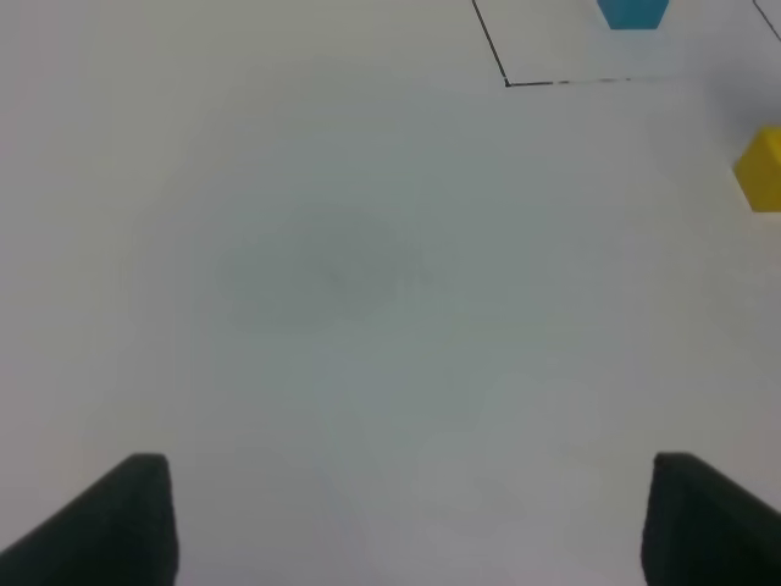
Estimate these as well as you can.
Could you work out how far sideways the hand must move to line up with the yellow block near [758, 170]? 0.226 m right.
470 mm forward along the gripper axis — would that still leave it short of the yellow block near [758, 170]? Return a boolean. false
